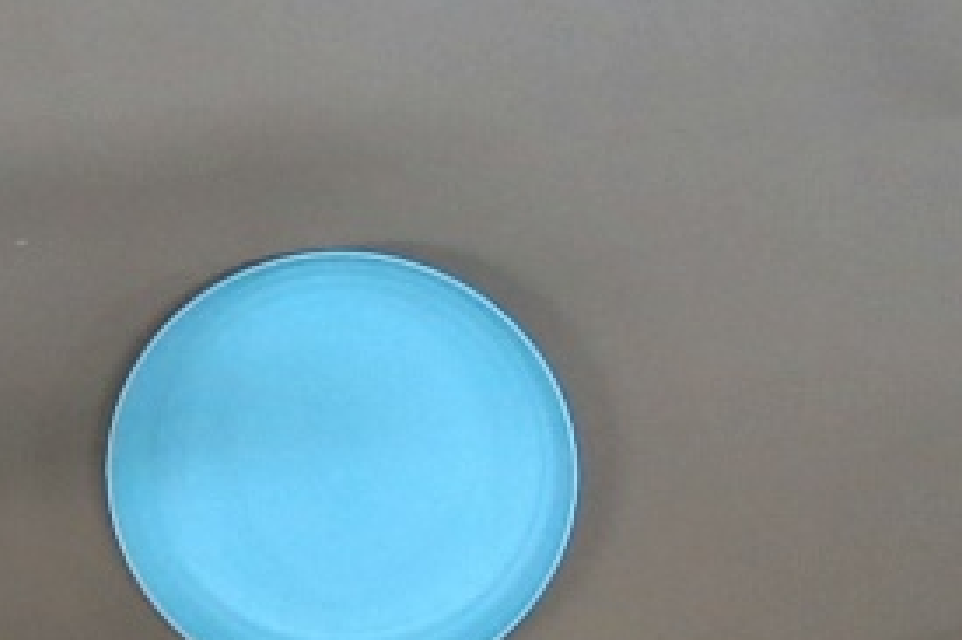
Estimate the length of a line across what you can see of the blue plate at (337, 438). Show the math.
Physical span ≈ 20.2 cm
Opposite edges: (110, 473), (575, 473)
Span in the image = 575 − 110 = 465 px
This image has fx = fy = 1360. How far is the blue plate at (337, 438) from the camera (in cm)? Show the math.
Depth = focal length × physical span / span in the image = 1360 × 20.2 / 465 = 59.1 cm
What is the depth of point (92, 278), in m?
0.586
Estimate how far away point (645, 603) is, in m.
0.609
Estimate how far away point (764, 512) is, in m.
0.598
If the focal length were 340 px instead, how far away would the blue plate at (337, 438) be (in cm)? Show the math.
Depth = focal length × physical span / span in the image = 340 × 20.2 / 465 = 14.8 cm
